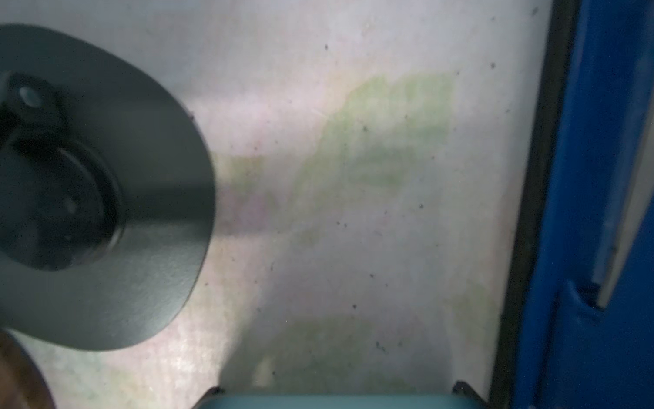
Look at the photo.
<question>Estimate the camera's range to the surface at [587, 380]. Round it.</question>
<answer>7 centimetres</answer>
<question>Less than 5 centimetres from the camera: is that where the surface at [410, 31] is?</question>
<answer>no</answer>
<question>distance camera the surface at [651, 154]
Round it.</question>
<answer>7 centimetres</answer>
